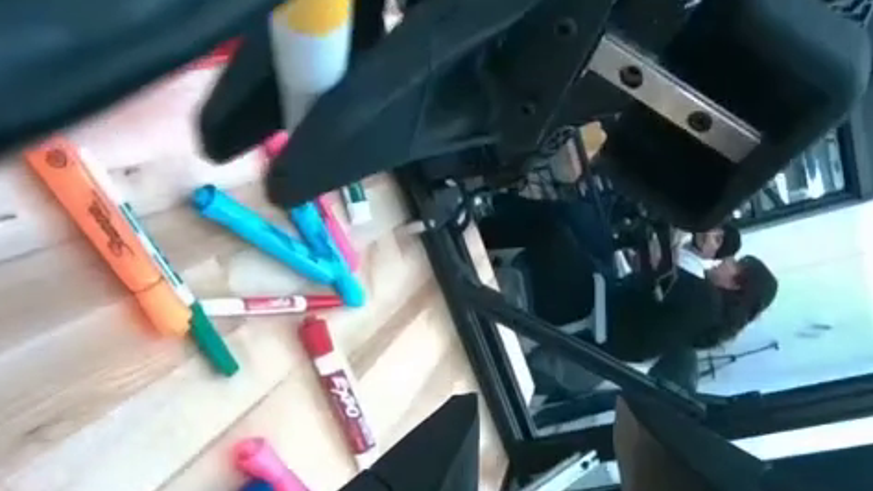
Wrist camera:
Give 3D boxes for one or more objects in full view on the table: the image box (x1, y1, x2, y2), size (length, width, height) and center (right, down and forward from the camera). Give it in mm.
orange highlighter: [24, 138, 192, 336], [103, 13, 17], [-156, 2, 305] mm

